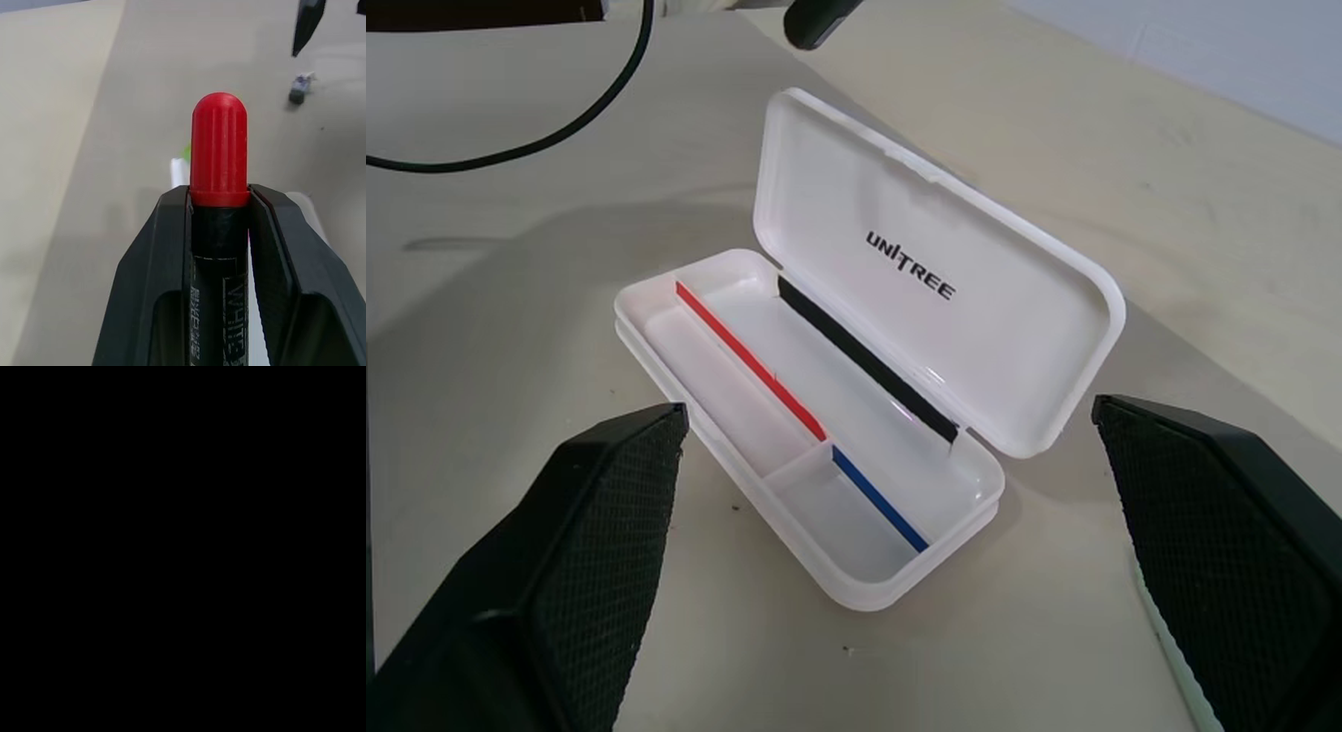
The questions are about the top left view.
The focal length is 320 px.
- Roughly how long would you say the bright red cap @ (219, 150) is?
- 1.3 in
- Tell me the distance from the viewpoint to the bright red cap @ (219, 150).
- 3.6 in
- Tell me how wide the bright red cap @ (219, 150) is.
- 0.7 in
